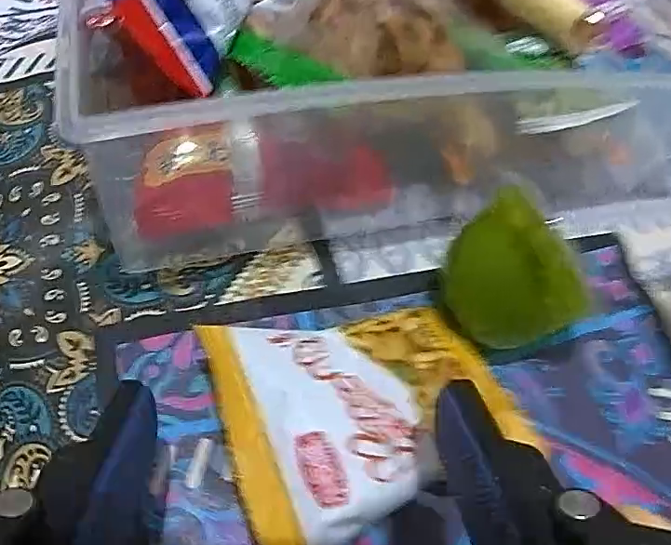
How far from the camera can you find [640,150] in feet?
0.701

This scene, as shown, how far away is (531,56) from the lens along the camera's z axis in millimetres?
197

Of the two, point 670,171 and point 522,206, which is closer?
point 522,206

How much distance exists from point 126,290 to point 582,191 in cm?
18.7

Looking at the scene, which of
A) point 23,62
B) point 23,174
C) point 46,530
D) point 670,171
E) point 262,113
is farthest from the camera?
point 670,171

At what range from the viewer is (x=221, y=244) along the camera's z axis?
0.177 meters

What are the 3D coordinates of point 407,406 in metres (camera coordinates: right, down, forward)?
(0.018, 0.034, 0.140)

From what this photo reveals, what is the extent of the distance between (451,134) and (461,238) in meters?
0.034

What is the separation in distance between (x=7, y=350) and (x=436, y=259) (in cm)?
14.7

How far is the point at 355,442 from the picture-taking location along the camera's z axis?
0.132m

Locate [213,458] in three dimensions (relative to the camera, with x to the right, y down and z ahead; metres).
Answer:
(-0.033, 0.051, 0.149)

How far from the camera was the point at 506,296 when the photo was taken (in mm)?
167

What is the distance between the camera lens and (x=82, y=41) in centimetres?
13.6

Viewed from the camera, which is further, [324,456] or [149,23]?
[149,23]

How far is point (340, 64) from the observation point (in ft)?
0.543

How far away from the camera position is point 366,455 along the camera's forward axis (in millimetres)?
130

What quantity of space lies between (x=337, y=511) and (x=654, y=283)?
6.61 inches

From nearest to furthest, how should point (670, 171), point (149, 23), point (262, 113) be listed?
point (262, 113) < point (149, 23) < point (670, 171)

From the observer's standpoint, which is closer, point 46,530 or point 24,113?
point 46,530

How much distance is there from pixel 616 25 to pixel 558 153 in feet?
0.193

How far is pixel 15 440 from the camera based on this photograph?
0.469 ft

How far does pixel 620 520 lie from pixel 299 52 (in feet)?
0.495

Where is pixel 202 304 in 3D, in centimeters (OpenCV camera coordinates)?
(-4.1, 1.0, 17.5)
